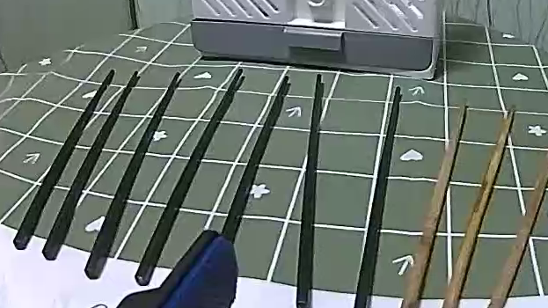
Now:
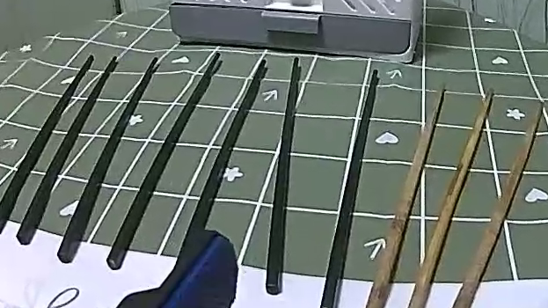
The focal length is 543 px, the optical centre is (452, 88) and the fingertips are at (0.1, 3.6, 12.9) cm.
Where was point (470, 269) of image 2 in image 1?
[498, 285]
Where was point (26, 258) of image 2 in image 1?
[53, 273]
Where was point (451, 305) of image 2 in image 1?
out of view
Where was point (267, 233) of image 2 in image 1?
[296, 250]
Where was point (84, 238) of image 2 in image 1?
[111, 254]
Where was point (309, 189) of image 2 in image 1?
[335, 206]
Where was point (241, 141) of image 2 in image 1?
[266, 158]
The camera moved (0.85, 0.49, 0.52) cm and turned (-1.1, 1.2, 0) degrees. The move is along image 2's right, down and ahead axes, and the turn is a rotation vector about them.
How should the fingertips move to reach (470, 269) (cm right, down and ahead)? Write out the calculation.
In image 1: (498, 285)
Lens distortion: too large to triangulate
Depth by eye ≈ 27.4 cm
Right of the camera ≈ 1.0 cm
Down from the camera ≈ 9.5 cm
From the fingertips = (right, down, depth) − fingertips = (1.0, 9.5, 27.4) − (0.1, 3.6, 12.9) = (0.9, 5.9, 14.5) cm
Between the fingers? no
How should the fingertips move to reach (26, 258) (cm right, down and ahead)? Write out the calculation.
In image 1: (53, 273)
Lens distortion: too large to triangulate
Depth by eye ≈ 22.2 cm
Right of the camera ≈ -23.8 cm
Down from the camera ≈ 9.5 cm
From the fingertips = (right, down, depth) − fingertips = (-23.8, 9.5, 22.2) − (0.1, 3.6, 12.9) = (-23.9, 5.9, 9.3) cm
Between the fingers? no
